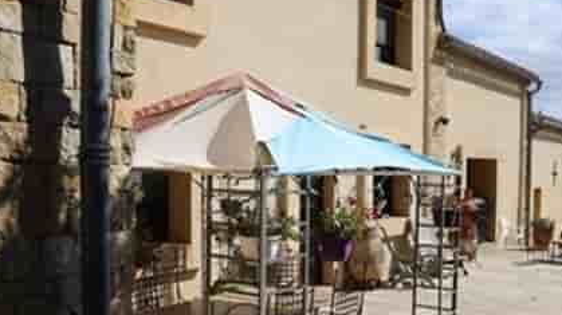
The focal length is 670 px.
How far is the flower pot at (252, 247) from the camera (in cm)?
571.5
